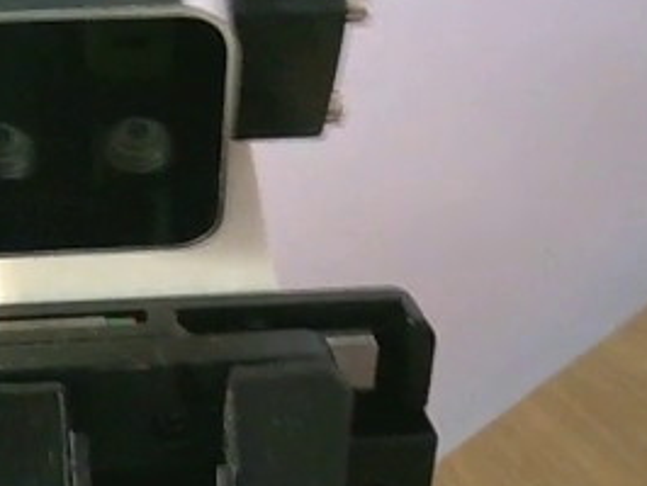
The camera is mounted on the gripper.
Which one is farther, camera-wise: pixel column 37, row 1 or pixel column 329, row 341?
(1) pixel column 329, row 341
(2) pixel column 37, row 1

(1)

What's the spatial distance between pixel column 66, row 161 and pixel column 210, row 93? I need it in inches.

0.8 in

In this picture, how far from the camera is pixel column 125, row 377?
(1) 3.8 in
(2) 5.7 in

(2)

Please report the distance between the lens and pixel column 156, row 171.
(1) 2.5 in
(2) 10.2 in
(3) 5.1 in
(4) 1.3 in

(3)

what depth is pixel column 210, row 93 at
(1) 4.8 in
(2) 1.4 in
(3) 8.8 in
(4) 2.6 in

(1)

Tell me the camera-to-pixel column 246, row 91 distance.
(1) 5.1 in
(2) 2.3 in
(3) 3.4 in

(1)

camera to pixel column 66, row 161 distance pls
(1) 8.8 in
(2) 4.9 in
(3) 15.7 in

(2)

